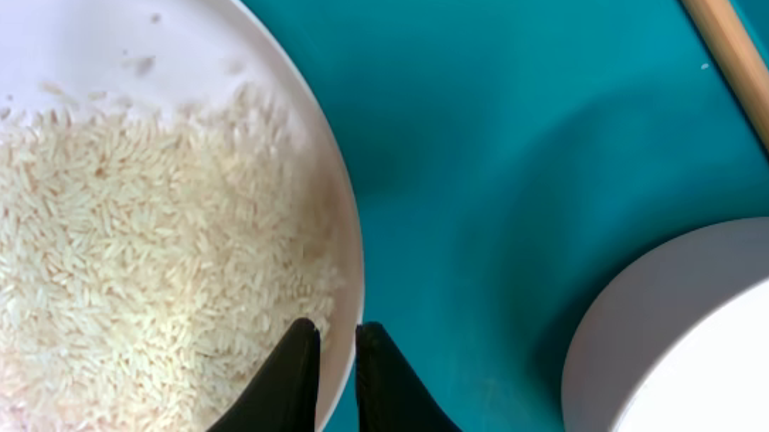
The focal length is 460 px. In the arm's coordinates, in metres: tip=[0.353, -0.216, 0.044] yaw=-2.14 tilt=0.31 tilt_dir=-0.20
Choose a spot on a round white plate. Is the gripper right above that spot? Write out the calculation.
Round white plate: at (33, 6)
Where the gripper would land: (347, 284)
Gap right in the image ≈ -0.087 m
Gap up in the image ≈ 0.074 m
Image right, in the arm's axes = (cos(yaw), sin(yaw)) = (cos(-2.14), sin(-2.14)) = (-0.539, -0.842)
Image up, in the arm's axes = (-sin(yaw), cos(yaw)) = (0.842, -0.539)
Move = gap right × image right + gap up × image up = -0.087 × (-0.539, -0.842) + 0.074 × (0.842, -0.539) = (0.109, 0.033) m
New position = tip + move = (0.353, -0.216) + (0.109, 0.033) = (0.462, -0.183) m
Distance to move = √(0.109² + 0.033²) = 0.114 m
Lined up (within 0.02 m)? 0.114 ≥ 0.02, so no
